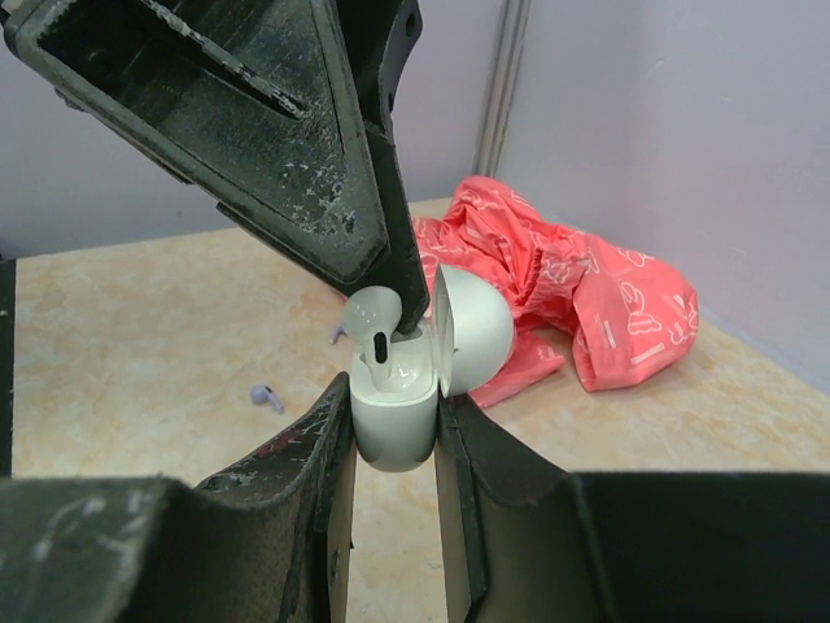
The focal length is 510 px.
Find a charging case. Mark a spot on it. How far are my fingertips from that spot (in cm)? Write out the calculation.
Where the fingertips would meet: at (402, 384), depth ≈ 14.9 cm
Charging case: at (457, 349), depth ≈ 10.6 cm
Forward = object depth − fingertip depth = 10.6 − 14.9 = -4.3 cm
Right of the fingertips ≈ 1.3 cm
Down from the fingertips ≈ -1.3 cm
Straight-line distance = √(forward² + right² + down²) = √((-4.3)² + 1.3² + (-1.3)²) = 4.7 cm
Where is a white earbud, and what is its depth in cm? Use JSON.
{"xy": [372, 312], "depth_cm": 12.0}
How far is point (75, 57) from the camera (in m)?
0.10
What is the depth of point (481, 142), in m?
0.90
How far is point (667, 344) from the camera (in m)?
0.50
